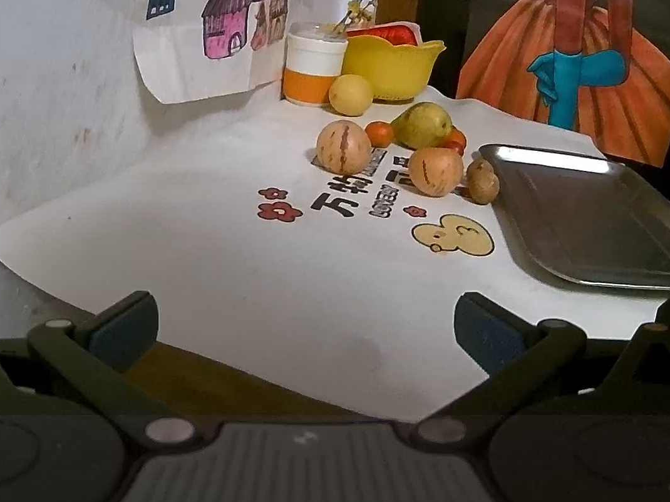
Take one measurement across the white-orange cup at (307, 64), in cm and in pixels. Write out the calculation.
Actual size ≈ 7.6 cm
Opposite edges: (285, 62), (341, 68)
Size in the image = √((341 - 285)² + (68 - 62)²) = 56 px
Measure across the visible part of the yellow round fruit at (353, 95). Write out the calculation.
Actual size ≈ 5.8 cm
Opposite edges: (329, 95), (372, 95)
Size in the image = 372 - 329 = 43 px
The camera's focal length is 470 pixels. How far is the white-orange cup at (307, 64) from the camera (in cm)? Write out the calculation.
Distance = focal length · actual size / size in the image = 470 · 7.6 / 56 = 63.8 cm
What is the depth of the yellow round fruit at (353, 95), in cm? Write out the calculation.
Distance = focal length · actual size / size in the image = 470 · 5.8 / 43 = 63.4 cm
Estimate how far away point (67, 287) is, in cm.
20.8
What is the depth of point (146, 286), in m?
0.223
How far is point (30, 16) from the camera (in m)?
0.235
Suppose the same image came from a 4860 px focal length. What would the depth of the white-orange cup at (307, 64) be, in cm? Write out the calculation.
Distance = focal length · actual size / size in the image = 4860 · 7.6 / 56 = 659.6 cm
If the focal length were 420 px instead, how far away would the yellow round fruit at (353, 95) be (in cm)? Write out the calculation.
Distance = focal length · actual size / size in the image = 420 · 5.8 / 43 = 56.7 cm
